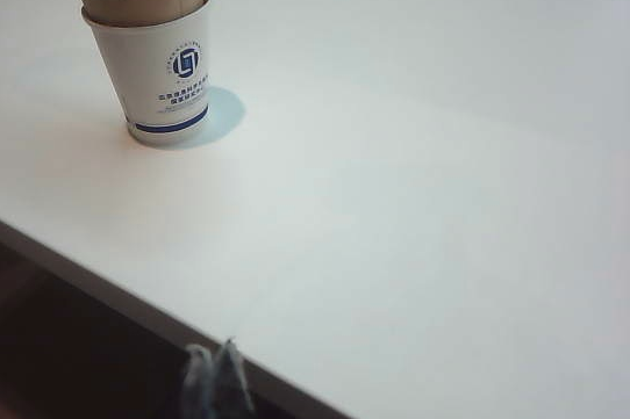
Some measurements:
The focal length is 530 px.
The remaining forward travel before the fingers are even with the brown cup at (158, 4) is 0.21m.
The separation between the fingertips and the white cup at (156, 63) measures 0.23m.
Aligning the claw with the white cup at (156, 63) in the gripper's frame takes 0.06m left and 0.03m down.
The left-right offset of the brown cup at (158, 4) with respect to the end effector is 0.05m left.
